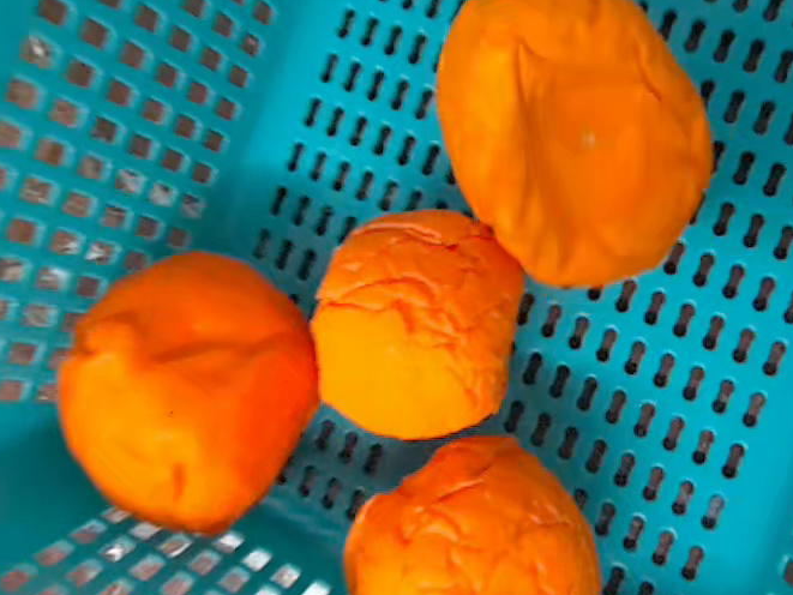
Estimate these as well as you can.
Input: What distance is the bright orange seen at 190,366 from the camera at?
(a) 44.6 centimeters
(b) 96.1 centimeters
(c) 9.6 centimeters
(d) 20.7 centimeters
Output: (d)
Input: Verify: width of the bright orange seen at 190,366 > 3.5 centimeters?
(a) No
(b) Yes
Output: (b)
